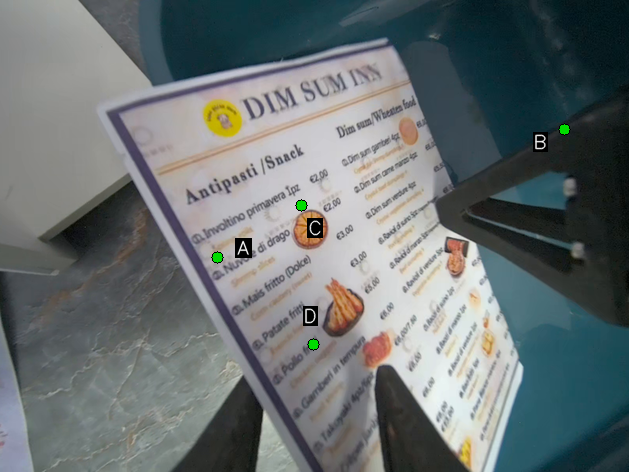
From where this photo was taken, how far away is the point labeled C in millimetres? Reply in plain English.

Around 105 millimetres.

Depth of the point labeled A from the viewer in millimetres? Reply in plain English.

Around 81 millimetres.

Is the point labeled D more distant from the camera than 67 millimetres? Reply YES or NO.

YES

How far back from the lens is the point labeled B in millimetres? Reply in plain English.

78 millimetres.

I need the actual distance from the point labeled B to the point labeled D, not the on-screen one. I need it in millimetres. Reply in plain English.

Roughly 100 millimetres.

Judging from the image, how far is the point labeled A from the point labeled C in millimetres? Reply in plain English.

They're about 38 millimetres apart.

